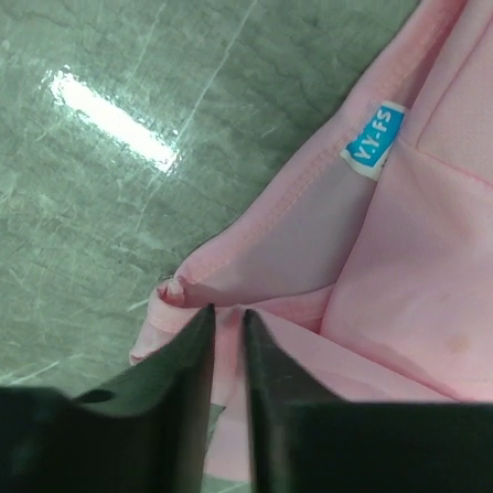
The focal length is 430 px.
Prompt: What distance is the small blue label from the robot's fingertips (centimeters)? Round it.
Response: 7 centimetres

Prompt: Are my fingertips within 13 centimetres of the pink cloth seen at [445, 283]?
Response: yes

